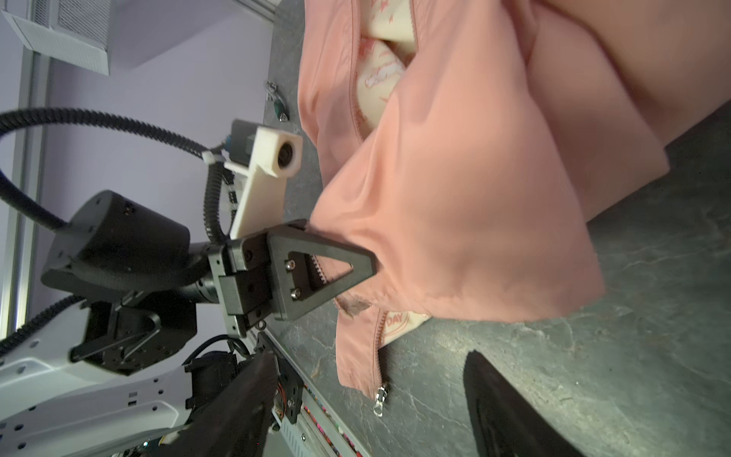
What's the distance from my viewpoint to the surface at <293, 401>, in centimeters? 42.4
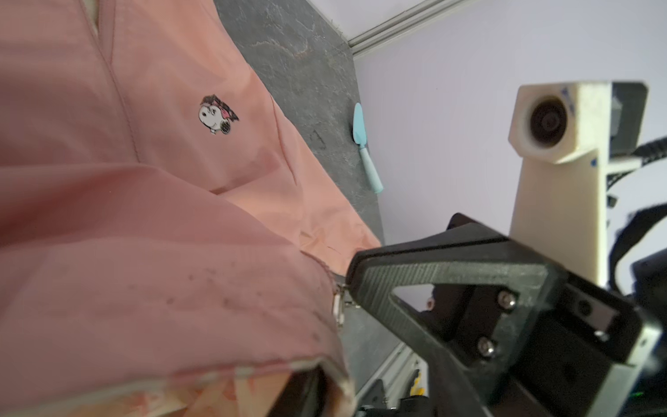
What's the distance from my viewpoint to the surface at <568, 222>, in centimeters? 10.3
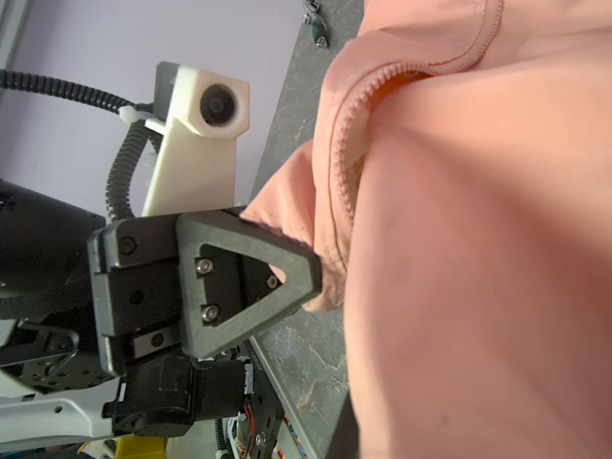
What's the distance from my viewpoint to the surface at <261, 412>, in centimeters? 42.5
